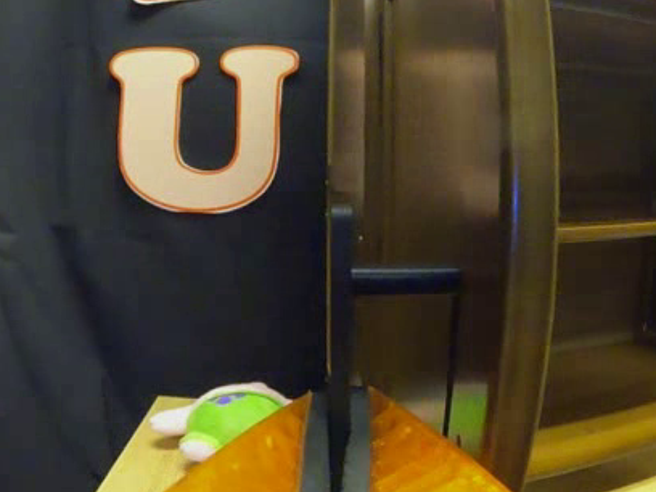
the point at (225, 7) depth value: 81.7 centimeters.
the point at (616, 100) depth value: 75.6 centimeters.
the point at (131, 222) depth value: 89.9 centimeters.
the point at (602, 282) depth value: 81.9 centimeters.
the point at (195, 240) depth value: 90.7 centimeters.
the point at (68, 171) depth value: 88.1 centimeters.
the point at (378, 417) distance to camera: 13.2 centimeters.
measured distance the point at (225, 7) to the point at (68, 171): 45.9 centimeters.
